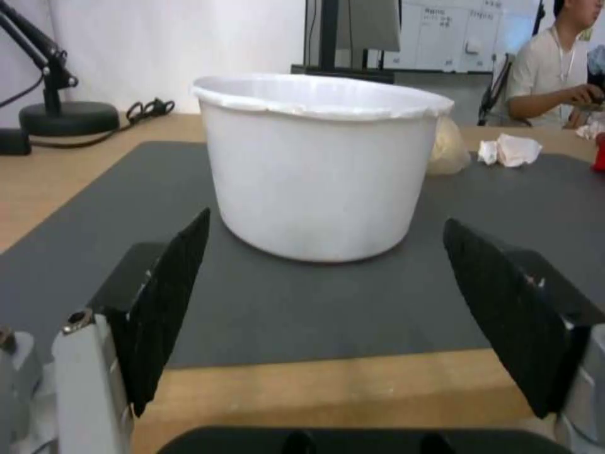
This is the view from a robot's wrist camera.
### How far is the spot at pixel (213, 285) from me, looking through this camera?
0.207 m.

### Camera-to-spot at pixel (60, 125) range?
0.473 m.

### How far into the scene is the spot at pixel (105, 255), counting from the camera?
0.223 m.

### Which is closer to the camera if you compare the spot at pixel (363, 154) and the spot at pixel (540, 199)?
The spot at pixel (363, 154).

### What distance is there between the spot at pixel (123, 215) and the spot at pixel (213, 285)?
0.127 m.

